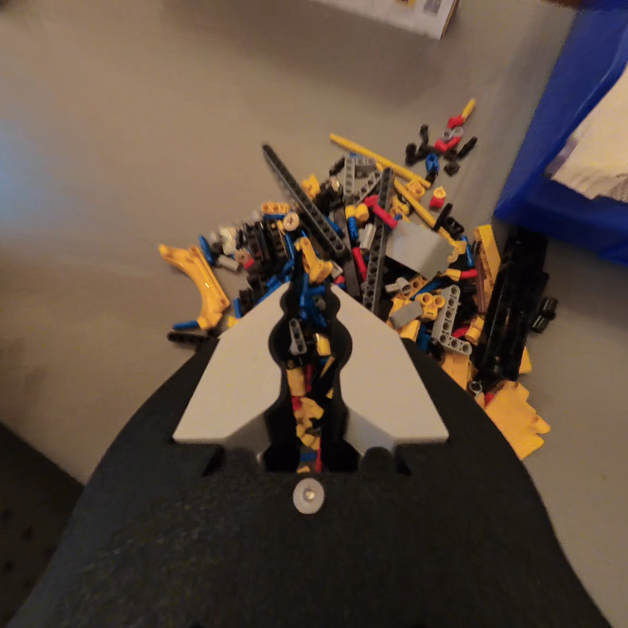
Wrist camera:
The distance between the lens and pixel [495, 205] is nineteen centimetres.
The direct distance between pixel [559, 282] and pixel [89, 212] works out to thirty-seven centimetres.
As the crow flies, pixel [44, 201] to pixel [362, 329] is thirty-one centimetres.
Checking pixel [559, 282] against pixel [89, 212], the farther from the camera turns out to be pixel [89, 212].
Between pixel [107, 91] and pixel [495, 205], the distance is thirty-five centimetres.
The depth of pixel [44, 201] is twenty-three centimetres.
